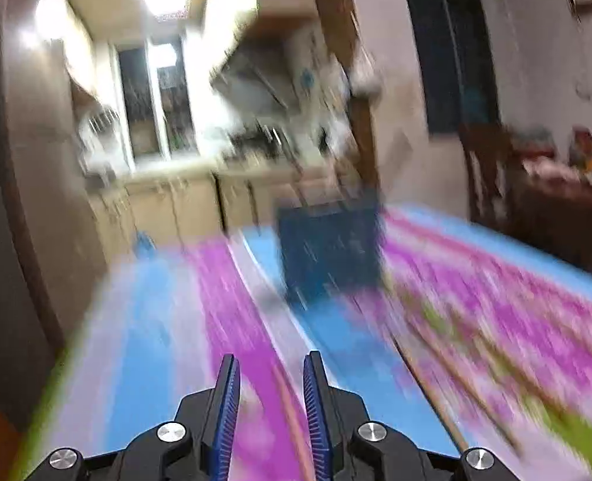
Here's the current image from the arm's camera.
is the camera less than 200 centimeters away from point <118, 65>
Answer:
no
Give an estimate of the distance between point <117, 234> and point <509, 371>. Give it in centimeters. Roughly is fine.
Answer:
221 centimeters
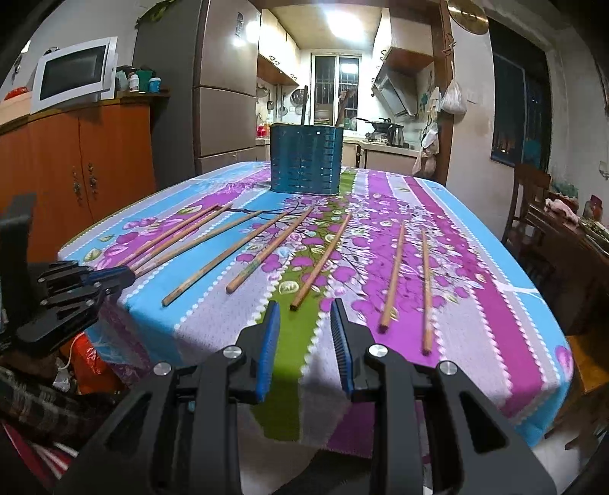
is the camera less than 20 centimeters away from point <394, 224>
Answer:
no
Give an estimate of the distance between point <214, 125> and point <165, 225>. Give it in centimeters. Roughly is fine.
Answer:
89 centimeters
